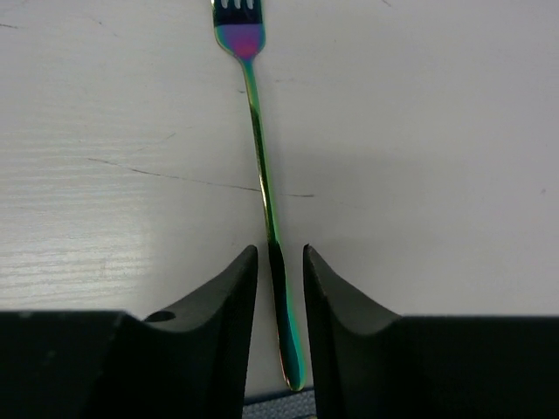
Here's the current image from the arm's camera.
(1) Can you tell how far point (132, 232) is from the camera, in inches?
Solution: 5.5 inches
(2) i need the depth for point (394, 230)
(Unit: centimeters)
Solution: 17.5 centimeters
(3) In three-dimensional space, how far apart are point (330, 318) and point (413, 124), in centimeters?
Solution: 14.1 centimeters
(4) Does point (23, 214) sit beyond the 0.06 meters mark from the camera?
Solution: Yes
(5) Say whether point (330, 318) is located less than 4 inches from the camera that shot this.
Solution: Yes
